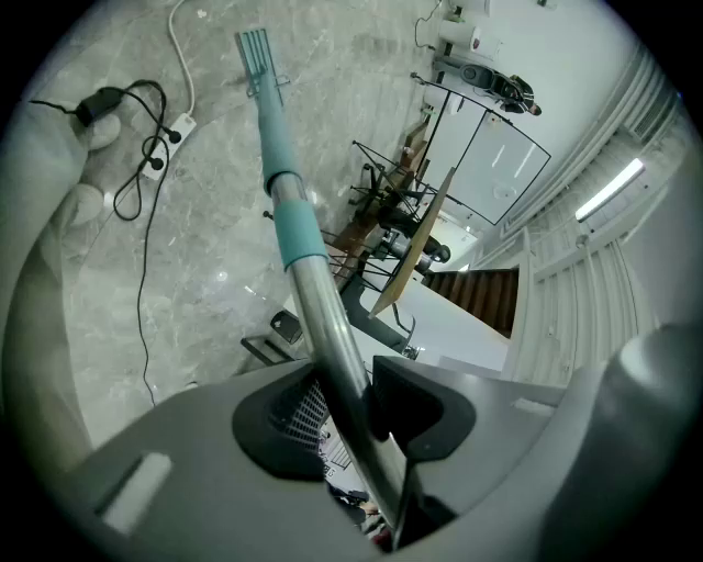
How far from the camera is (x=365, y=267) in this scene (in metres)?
2.065

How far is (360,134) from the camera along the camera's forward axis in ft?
3.332

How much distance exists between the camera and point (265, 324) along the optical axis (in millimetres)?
1380

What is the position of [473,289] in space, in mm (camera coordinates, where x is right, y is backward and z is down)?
(2412, -2783, 181)

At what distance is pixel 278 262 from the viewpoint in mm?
1094

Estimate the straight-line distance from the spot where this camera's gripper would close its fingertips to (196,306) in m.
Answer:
0.906

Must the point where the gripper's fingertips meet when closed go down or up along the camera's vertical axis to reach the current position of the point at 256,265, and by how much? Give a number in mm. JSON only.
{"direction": "up", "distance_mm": 141}

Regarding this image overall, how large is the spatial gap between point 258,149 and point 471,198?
241.9 centimetres

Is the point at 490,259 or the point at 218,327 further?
the point at 490,259

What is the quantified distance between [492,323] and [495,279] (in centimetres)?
88.5

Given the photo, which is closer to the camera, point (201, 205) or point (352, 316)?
point (201, 205)

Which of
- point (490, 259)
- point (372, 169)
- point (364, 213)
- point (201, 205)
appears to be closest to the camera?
point (201, 205)

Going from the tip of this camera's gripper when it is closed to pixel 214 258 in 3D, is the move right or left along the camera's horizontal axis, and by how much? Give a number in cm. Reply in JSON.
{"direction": "left", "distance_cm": 60.6}

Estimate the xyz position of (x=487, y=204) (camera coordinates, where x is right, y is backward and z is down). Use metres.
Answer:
(1.805, -1.701, -0.992)

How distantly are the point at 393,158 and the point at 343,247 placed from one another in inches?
61.27

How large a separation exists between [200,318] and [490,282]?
3.941 meters

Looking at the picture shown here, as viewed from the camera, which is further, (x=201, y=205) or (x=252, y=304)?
(x=252, y=304)

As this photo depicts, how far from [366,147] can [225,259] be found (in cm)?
115.0

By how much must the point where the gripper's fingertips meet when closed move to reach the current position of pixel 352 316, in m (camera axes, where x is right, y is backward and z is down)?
(0.019, -1.778, 0.372)

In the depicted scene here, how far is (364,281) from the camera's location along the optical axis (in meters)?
2.214

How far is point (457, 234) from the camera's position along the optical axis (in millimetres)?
3848

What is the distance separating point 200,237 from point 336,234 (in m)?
1.343

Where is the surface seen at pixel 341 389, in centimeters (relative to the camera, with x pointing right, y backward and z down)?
(-0.5, -8.8, 6.5)

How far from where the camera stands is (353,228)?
182.9 centimetres

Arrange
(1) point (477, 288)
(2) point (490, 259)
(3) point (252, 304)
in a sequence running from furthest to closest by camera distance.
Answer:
(2) point (490, 259) > (1) point (477, 288) > (3) point (252, 304)

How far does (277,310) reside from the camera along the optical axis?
4.748 feet

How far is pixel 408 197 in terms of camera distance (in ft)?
4.485
